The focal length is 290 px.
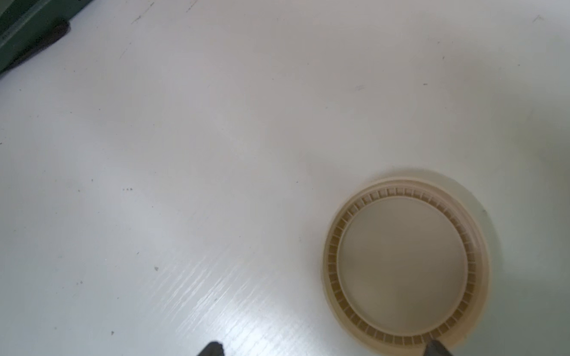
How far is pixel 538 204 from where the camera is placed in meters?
0.134

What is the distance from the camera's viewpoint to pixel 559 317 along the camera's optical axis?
0.397 feet

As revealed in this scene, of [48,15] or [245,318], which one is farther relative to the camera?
[48,15]

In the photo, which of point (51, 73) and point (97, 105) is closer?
point (97, 105)

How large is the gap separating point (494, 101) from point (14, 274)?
0.322 metres

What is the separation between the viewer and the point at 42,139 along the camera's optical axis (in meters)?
0.236

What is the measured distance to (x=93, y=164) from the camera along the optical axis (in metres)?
0.218

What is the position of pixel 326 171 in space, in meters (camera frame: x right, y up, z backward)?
(0.026, 0.003, -0.170)

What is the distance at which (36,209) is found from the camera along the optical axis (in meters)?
0.223

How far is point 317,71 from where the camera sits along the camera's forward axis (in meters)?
0.187

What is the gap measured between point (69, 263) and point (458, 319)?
238 millimetres

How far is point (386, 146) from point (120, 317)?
0.614 ft

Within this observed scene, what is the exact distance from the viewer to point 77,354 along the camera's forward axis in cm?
18.7

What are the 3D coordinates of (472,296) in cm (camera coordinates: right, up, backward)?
(9.5, -5.6, -13.1)

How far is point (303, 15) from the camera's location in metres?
0.200

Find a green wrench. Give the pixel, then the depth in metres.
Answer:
[30,1], 0.248 metres

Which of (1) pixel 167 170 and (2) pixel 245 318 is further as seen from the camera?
(1) pixel 167 170

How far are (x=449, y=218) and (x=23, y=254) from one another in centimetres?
27.5
